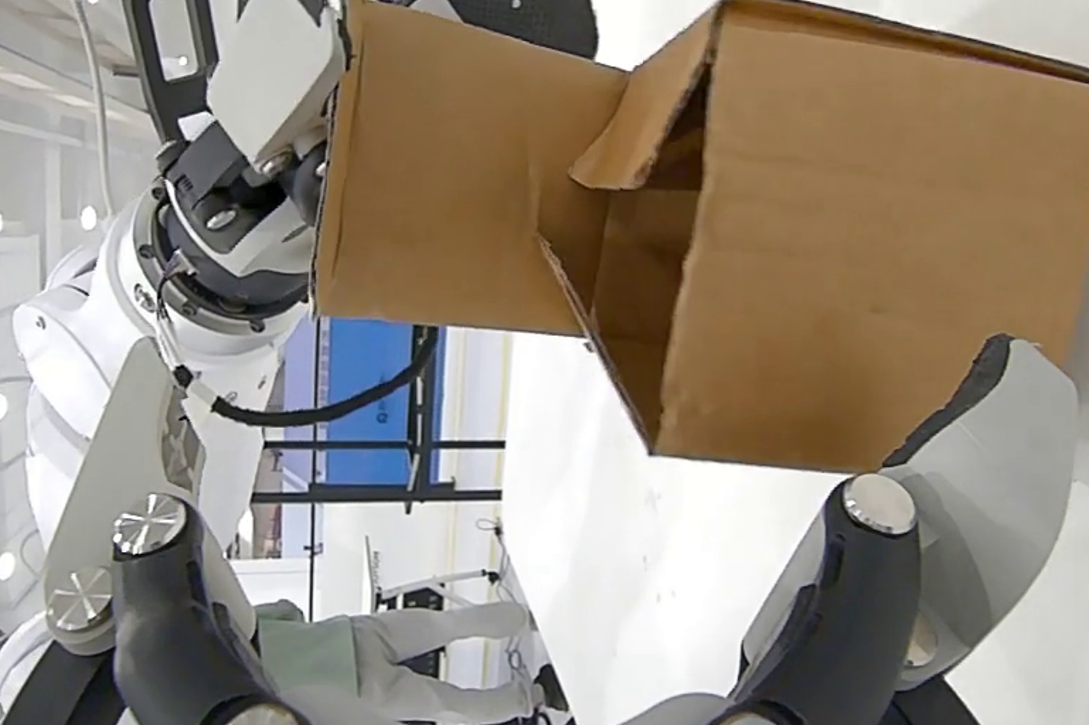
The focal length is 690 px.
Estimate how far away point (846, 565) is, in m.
0.07
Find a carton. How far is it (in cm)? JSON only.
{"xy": [785, 228], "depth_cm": 12.0}
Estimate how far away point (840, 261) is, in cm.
12.2
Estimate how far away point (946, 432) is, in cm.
8.1
